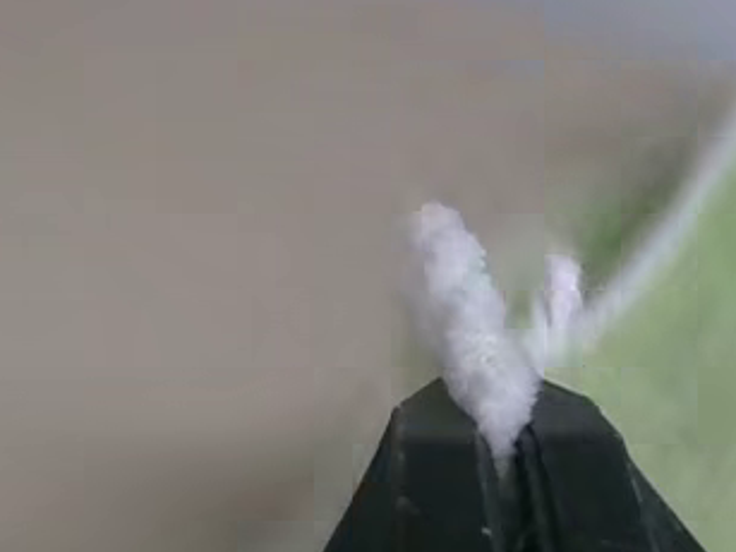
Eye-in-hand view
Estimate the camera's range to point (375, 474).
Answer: It's 7.4 centimetres away.
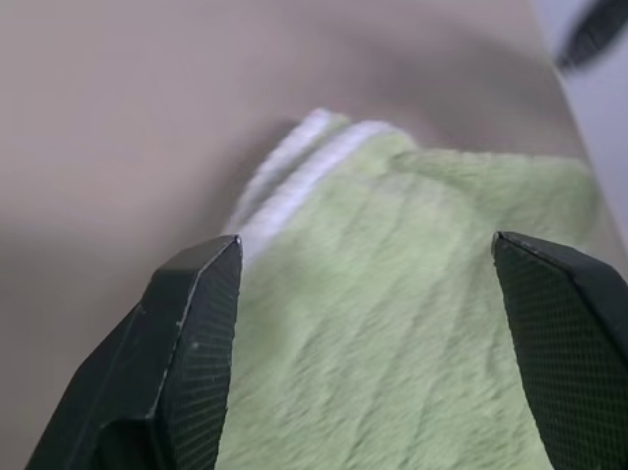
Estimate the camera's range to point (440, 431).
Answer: It's 19.5 centimetres away.
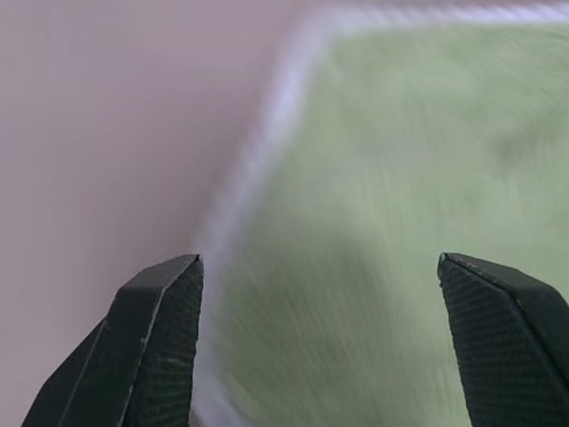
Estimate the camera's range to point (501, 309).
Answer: It's 7.7 centimetres away.
